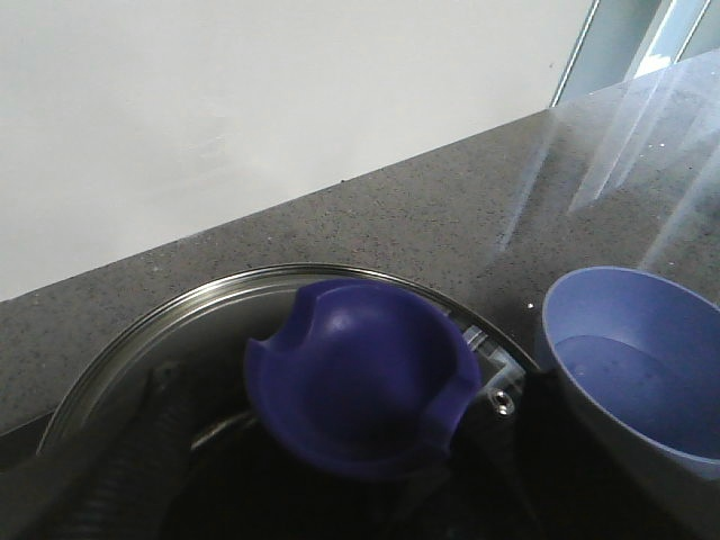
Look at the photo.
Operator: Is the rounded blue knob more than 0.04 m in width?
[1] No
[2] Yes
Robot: 2
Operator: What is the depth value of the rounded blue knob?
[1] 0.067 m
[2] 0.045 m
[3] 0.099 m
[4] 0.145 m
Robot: 4
